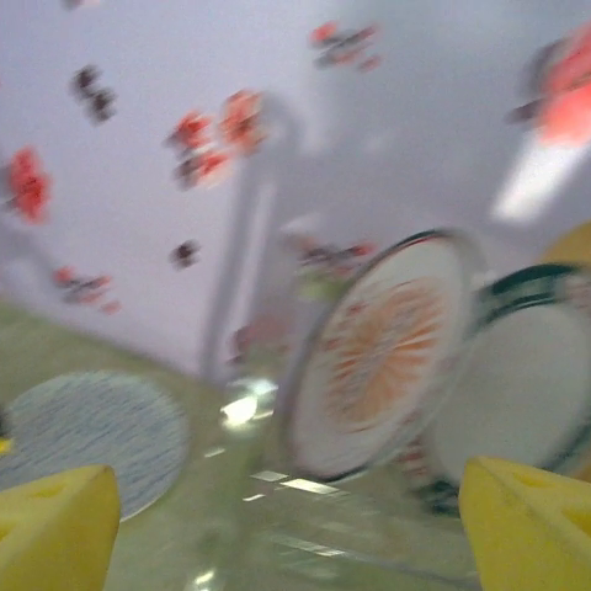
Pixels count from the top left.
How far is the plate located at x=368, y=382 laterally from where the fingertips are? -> Just about 5.5 cm to the right.
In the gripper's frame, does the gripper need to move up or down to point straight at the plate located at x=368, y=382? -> Move the gripper down.
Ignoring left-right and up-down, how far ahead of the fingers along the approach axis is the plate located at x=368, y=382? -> 19.0 cm ahead.
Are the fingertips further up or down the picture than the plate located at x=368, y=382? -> The fingertips are further down in the picture.
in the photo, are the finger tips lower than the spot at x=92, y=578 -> No.
